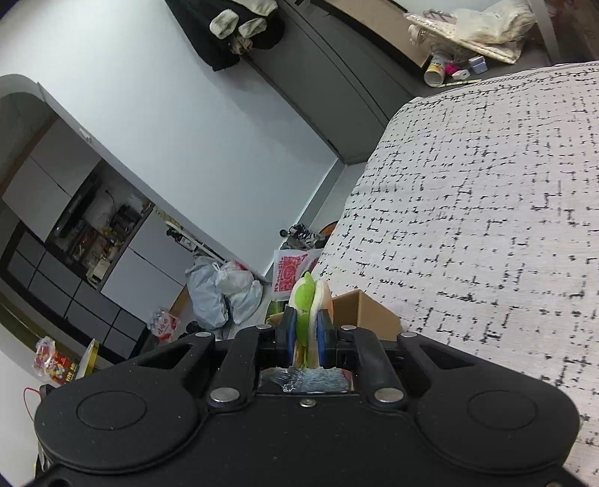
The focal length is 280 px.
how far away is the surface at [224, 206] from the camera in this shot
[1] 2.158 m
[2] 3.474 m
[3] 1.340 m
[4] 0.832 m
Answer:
[3] 1.340 m
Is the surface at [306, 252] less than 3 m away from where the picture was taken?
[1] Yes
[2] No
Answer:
[1] Yes
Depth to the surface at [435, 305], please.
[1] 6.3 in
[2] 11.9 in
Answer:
[2] 11.9 in
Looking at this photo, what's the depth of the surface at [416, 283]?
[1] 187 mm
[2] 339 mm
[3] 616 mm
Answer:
[2] 339 mm
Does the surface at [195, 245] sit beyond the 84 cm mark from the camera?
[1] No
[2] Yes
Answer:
[2] Yes
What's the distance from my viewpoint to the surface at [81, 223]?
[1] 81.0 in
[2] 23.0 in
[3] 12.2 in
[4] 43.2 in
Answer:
[1] 81.0 in
